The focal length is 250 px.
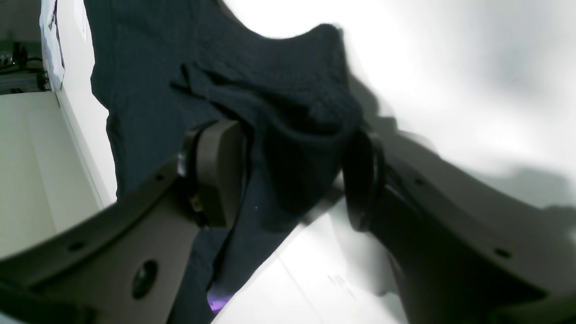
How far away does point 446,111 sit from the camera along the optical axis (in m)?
0.104

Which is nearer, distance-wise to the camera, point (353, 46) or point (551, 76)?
point (551, 76)

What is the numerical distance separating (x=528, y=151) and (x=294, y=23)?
12.5 centimetres

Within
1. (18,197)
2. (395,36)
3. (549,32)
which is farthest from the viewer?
(18,197)

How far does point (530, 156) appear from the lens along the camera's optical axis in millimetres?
89

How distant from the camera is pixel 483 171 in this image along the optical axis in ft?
0.320

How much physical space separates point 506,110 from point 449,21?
0.041 m

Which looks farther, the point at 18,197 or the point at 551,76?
the point at 18,197

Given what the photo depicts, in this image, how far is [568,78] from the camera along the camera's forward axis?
7.9 centimetres

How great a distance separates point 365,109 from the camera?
0.371 ft

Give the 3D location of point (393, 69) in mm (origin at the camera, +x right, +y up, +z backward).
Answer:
(49, 43, -114)

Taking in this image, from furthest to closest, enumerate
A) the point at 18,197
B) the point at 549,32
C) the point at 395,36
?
the point at 18,197 > the point at 395,36 > the point at 549,32

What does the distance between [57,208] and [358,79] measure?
830mm

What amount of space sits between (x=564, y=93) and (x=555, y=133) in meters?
0.013

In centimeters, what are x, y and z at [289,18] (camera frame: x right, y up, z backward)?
(0.1, 8.5, -14.5)

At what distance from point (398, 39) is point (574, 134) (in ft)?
0.236

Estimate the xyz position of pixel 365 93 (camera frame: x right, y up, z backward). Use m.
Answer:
(0.037, 0.032, -0.116)

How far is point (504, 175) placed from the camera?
95mm

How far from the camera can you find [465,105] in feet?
0.324

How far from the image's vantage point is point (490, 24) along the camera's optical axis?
0.089 metres

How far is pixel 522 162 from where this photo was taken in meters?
0.091

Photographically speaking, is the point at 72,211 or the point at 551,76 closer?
the point at 551,76

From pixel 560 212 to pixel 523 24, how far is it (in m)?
0.067
